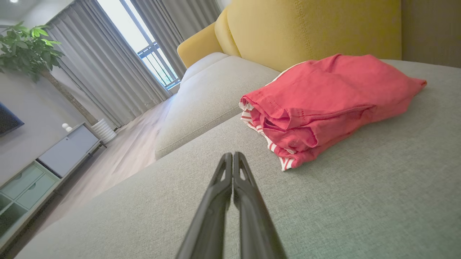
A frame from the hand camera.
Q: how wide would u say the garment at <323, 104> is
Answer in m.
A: It's about 0.170 metres across.
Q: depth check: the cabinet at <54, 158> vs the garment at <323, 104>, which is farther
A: Looks like the cabinet.
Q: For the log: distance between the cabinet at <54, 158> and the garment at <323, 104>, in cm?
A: Close to 273.6 centimetres.
